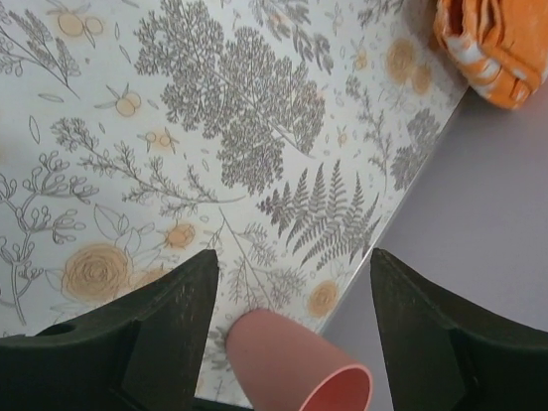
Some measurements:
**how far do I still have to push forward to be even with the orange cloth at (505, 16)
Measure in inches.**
10 inches or so.

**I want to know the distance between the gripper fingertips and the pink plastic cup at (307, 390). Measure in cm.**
roughly 14 centimetres

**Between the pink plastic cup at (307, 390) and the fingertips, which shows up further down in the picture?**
The pink plastic cup at (307, 390) is further down in the picture.

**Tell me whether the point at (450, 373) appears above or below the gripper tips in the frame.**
The point at (450, 373) appears below the gripper tips in the frame.

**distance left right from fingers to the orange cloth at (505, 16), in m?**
Close to 0.17 metres to the right.

